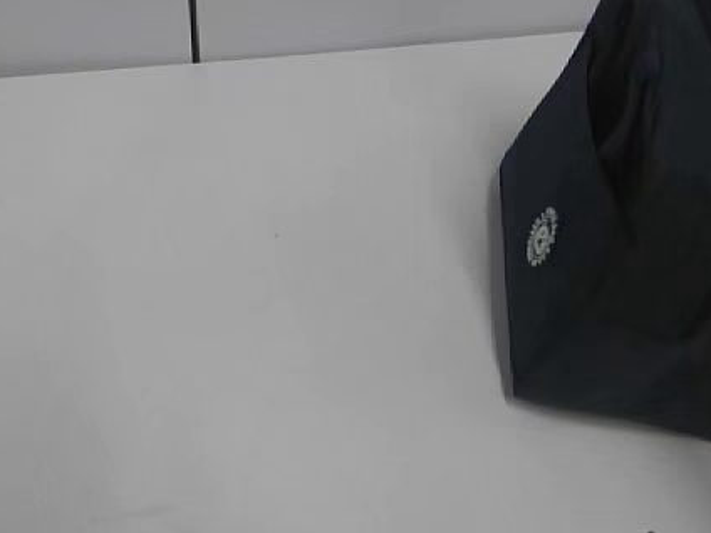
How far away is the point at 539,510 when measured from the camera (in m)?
0.397

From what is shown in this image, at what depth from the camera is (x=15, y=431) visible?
415 millimetres

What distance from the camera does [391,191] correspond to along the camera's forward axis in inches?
20.82

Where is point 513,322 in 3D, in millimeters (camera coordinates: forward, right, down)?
(443, 85, 30)

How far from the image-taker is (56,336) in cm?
44.7

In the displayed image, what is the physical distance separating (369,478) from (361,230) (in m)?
0.160

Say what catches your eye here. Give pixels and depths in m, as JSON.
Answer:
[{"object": "small round white logo", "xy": [539, 235], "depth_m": 0.430}]

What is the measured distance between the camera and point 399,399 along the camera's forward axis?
432mm

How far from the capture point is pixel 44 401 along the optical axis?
425 millimetres

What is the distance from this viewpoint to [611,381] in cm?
40.7

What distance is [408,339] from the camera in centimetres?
45.5

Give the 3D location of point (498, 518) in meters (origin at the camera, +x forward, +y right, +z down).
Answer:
(0.393, 0.067, 0.117)

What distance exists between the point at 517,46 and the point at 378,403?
1.108 ft

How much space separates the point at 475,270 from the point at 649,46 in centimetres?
16.7

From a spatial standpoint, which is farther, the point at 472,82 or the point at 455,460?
the point at 472,82

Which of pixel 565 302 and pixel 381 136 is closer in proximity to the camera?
pixel 565 302

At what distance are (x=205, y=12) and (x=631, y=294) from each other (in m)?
0.366
